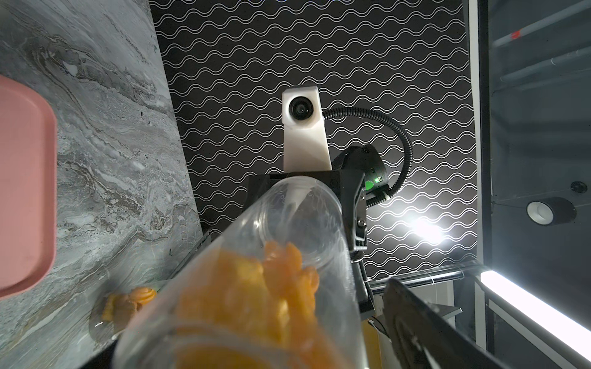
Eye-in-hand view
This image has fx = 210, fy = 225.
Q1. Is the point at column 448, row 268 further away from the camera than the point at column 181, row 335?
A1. Yes

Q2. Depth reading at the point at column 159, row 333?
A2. 7 centimeters

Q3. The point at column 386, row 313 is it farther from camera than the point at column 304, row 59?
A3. No

